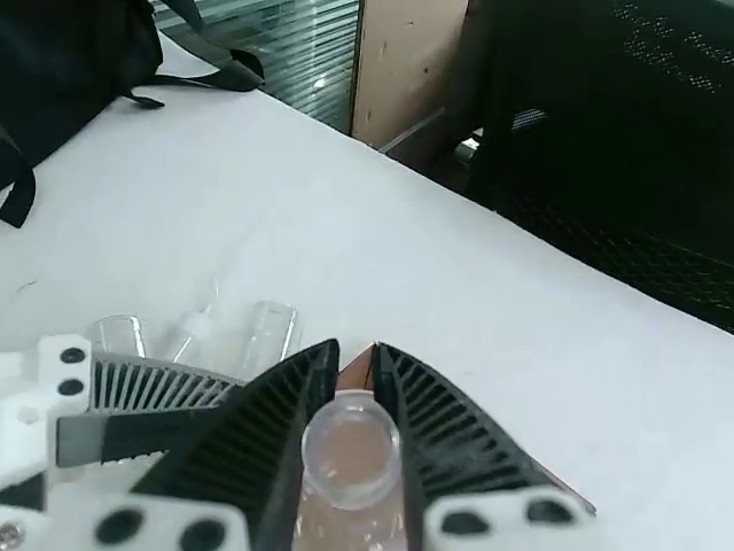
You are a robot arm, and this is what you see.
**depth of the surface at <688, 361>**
I'd estimate 17.8 in.

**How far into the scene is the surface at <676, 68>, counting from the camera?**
The camera is 19.4 in from the surface at <676, 68>.

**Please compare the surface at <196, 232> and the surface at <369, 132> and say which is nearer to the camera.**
The surface at <196, 232>.

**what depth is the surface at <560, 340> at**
The depth is 17.5 in.

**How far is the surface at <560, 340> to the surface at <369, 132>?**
Straight line: 53.8 in.

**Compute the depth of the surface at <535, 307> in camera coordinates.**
The camera is 18.5 in from the surface at <535, 307>.

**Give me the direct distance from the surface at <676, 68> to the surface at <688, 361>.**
Estimated: 10.8 in.

